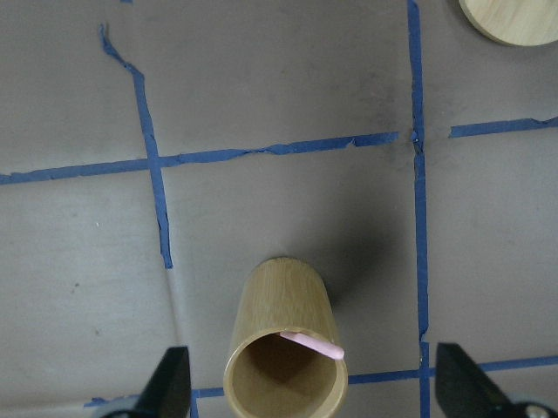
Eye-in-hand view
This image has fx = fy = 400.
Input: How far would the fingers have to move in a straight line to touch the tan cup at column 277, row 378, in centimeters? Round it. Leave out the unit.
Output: 18
